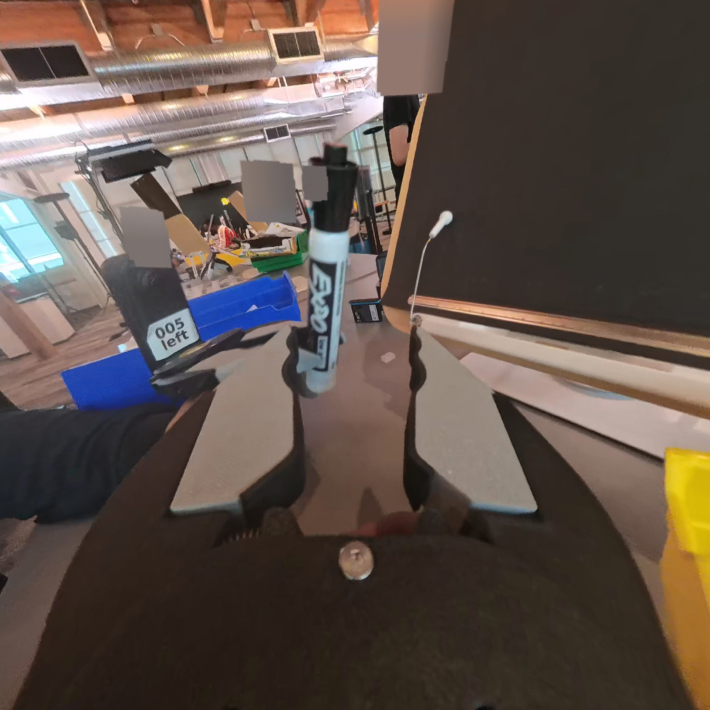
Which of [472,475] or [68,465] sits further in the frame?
[68,465]

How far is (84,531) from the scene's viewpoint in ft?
0.85

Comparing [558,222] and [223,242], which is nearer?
[558,222]

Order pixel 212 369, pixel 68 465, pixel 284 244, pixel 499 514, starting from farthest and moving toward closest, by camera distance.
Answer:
pixel 284 244, pixel 68 465, pixel 212 369, pixel 499 514

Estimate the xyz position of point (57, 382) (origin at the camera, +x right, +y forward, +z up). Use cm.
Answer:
(-309.8, 310.6, -28.3)

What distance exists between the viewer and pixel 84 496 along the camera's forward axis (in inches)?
10.58

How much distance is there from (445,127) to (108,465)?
1.386 feet

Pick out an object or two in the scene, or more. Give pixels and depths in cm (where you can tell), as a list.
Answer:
- blue bin (237, 307)
- marker (326, 291): 13.3 cm

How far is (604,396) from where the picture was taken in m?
0.25

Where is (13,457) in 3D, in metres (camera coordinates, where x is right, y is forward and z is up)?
(-0.298, 0.260, -0.089)

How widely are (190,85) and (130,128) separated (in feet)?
7.02

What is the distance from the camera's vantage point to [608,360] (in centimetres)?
14.8

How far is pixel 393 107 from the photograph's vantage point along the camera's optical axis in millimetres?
1479

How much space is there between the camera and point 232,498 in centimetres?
6.2

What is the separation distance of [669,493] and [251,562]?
4.80 inches

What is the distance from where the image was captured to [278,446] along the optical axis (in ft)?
0.24

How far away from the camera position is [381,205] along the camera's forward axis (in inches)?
185.49

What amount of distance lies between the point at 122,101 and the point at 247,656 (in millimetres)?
7356
